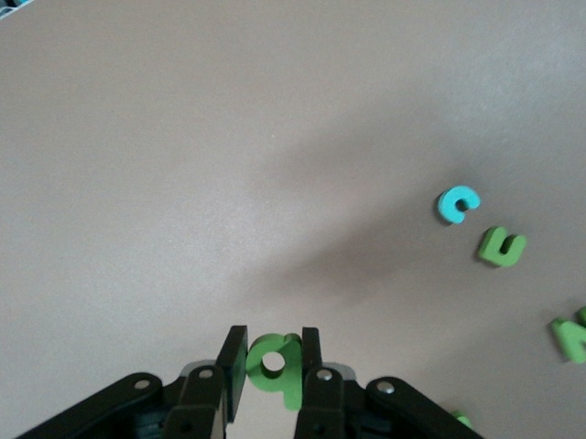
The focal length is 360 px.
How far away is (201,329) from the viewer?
264 millimetres

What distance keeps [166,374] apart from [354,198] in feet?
0.634

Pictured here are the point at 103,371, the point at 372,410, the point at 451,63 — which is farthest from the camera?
the point at 103,371

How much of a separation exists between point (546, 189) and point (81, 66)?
344 mm

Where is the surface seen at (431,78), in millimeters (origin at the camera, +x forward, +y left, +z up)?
(246, -95, 102)

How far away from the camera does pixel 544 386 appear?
0.257 m

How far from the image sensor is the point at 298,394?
0.155 metres

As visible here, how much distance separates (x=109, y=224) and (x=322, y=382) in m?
0.213

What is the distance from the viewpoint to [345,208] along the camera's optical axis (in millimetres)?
254

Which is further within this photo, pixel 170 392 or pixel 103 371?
pixel 103 371

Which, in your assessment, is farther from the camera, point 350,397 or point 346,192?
point 346,192

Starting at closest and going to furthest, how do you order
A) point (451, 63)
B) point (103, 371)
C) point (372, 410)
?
point (372, 410), point (451, 63), point (103, 371)

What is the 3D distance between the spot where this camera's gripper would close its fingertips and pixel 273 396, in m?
0.122

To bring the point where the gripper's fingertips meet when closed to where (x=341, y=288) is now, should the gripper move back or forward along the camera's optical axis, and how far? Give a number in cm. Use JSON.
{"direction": "forward", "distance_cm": 9.4}

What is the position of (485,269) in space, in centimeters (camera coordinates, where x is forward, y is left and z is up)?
(25.3, -13.6, -3.3)

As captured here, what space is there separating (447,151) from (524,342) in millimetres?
150

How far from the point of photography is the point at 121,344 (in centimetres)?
26.7

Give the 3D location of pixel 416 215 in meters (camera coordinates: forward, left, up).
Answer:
(0.253, -0.086, 0.006)

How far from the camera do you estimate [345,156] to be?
0.826 feet

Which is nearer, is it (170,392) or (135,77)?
(170,392)

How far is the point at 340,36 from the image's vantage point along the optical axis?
247 millimetres

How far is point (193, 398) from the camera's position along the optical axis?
0.107 metres

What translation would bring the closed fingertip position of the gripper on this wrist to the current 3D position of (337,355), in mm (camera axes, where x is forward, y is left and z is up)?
(97, -41, -35)

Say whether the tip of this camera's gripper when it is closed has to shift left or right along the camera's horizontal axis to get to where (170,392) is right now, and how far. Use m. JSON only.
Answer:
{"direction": "left", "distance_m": 0.031}

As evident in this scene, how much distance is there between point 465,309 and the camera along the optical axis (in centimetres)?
25.6

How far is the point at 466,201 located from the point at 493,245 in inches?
1.43

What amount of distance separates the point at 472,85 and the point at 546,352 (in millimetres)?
200
